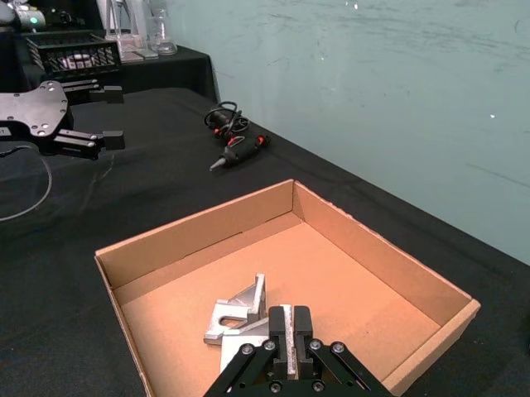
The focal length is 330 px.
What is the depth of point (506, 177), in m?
0.541
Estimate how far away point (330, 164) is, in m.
0.471
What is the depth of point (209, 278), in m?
0.287
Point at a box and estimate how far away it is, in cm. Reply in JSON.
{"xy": [374, 299], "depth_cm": 26.9}
